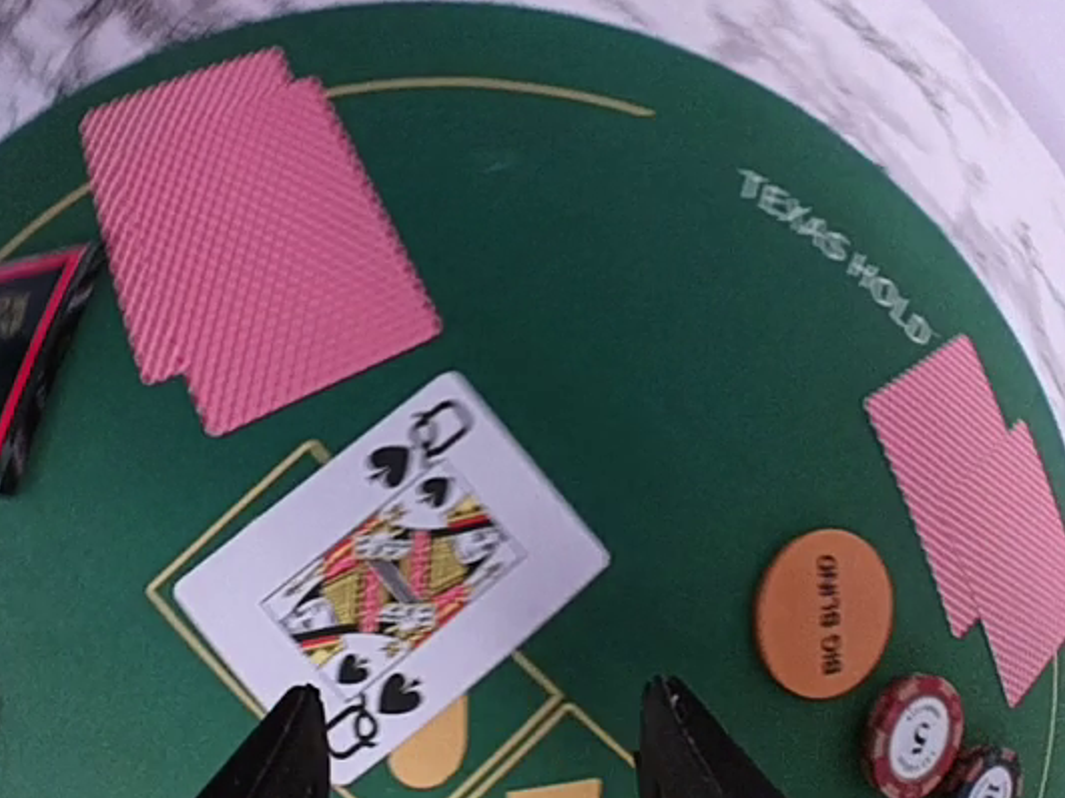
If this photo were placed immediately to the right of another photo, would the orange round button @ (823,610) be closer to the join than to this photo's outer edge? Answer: no
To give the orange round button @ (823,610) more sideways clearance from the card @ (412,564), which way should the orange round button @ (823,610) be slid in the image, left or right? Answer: right
